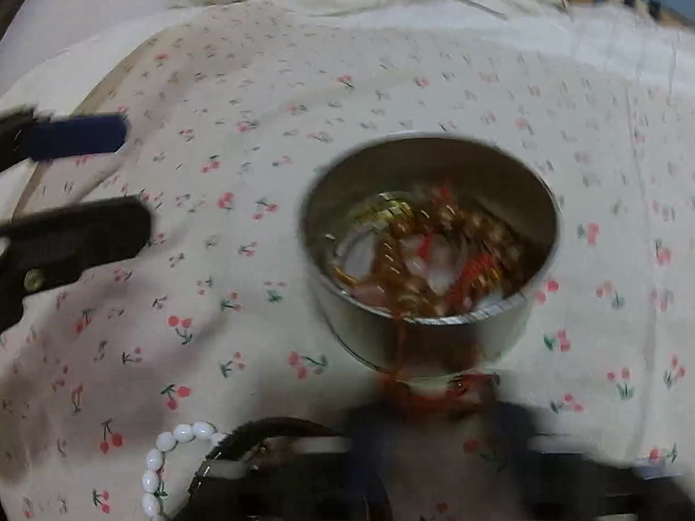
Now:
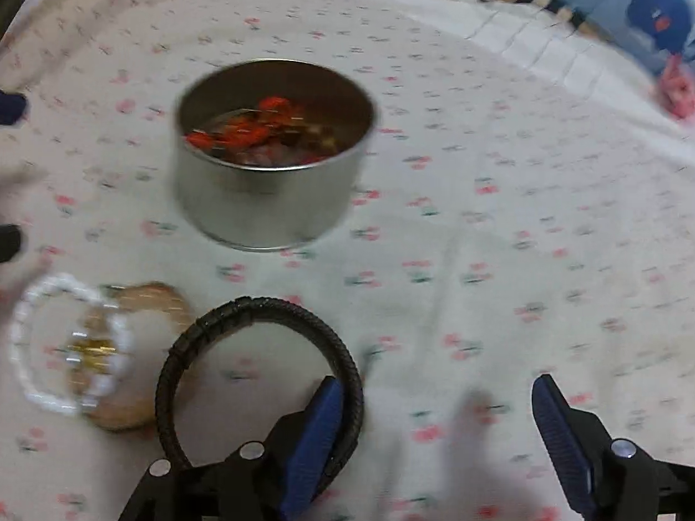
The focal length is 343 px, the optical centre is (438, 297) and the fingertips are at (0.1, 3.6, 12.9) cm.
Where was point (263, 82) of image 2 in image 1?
[396, 164]
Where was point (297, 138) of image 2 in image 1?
[457, 232]
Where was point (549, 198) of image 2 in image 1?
out of view
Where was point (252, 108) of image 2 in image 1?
[387, 193]
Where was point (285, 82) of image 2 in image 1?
[422, 159]
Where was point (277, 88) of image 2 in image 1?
[413, 167]
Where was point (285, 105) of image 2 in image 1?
[432, 193]
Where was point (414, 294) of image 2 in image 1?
[619, 415]
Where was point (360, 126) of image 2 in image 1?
[542, 223]
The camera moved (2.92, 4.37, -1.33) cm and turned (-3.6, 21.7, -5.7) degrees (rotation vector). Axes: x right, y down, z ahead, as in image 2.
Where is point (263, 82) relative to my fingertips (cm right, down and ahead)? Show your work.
In image 1: (396, 164)
Lens distortion: too large to triangulate
Estimated depth ≈ 14.4 cm
Right of the camera ≈ -9.8 cm
Down from the camera ≈ -12.0 cm
From the fingertips = (right, down, depth) − fingertips = (-9.8, -12.0, 14.4) − (0.1, 3.6, 12.9) = (-9.9, -15.6, 1.5) cm
Between the fingers? no
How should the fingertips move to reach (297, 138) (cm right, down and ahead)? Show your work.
In image 1: (457, 232)
Lens distortion: too large to triangulate
Estimated depth ≈ 15.4 cm
Right of the camera ≈ -7.4 cm
Down from the camera ≈ -8.3 cm
From the fingertips = (right, down, depth) − fingertips = (-7.4, -8.3, 15.4) − (0.1, 3.6, 12.9) = (-7.5, -11.9, 2.5) cm
Between the fingers? no
